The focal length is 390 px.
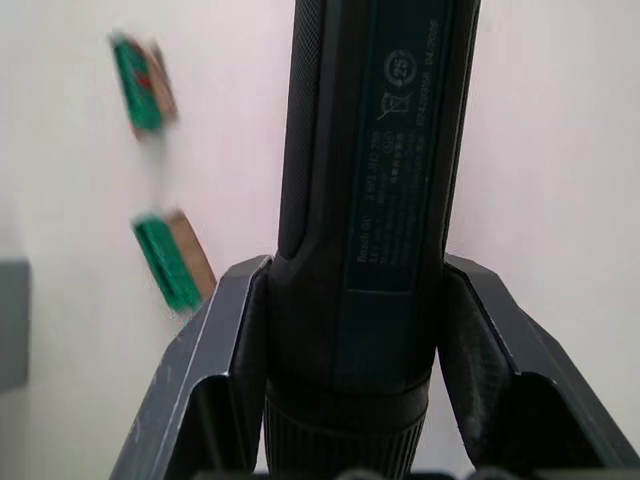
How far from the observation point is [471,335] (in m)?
0.070

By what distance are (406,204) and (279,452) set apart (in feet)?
0.189

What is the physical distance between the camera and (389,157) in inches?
2.62

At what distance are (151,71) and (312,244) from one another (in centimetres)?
16.4

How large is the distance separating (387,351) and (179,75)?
163mm

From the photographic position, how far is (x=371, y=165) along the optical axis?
67 millimetres

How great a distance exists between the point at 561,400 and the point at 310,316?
4.2 cm

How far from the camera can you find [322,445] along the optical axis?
7.6 cm

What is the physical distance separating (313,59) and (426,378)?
6.8cm

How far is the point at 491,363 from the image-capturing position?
0.063m

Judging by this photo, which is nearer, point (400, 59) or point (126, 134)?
point (400, 59)

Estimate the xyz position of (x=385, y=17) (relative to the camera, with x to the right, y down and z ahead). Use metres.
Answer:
(0.011, -0.035, 0.062)

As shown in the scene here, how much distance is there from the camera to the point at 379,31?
6.2 cm

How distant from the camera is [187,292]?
0.597 feet

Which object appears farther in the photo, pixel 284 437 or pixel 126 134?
pixel 126 134

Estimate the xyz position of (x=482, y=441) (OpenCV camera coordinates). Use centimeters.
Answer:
(2.8, 3.4, 6.6)

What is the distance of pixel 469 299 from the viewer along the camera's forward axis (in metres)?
0.071

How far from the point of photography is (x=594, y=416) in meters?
0.055

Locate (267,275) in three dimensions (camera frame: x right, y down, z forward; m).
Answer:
(-0.011, 0.008, 0.083)
